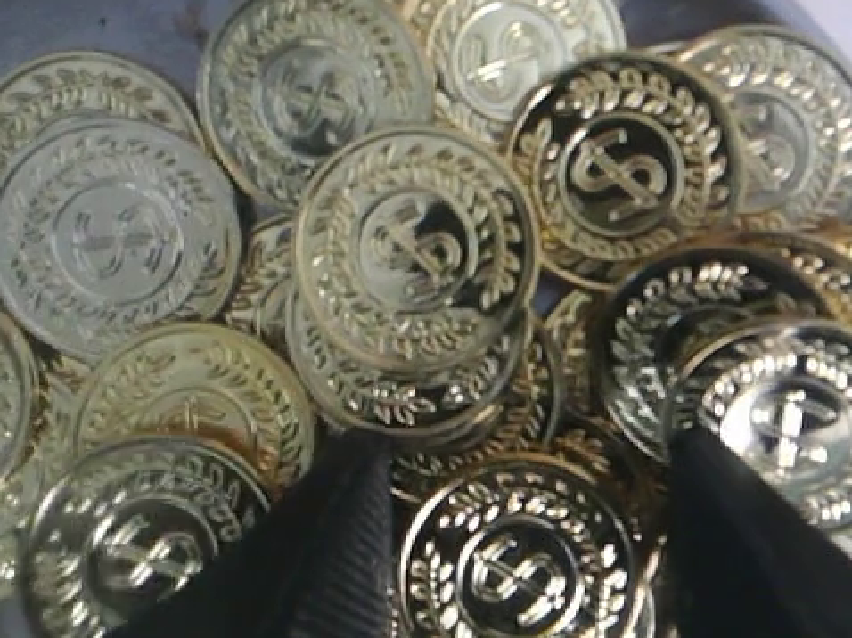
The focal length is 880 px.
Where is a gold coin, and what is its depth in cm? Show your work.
Position in the image: (204, 382)
Opposite edges: (91, 376), (314, 422)
Apparent span = √((314 − 91)² + (422 − 376)²) = 228 px
Physical span ≈ 3.2 cm
Distance from the camera = focal length × physical span ÷ apparent span = 880 × 3.2 ÷ 228 = 12.4 cm
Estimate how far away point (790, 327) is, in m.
0.120
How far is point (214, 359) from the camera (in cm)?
12.6
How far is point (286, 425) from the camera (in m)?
0.126
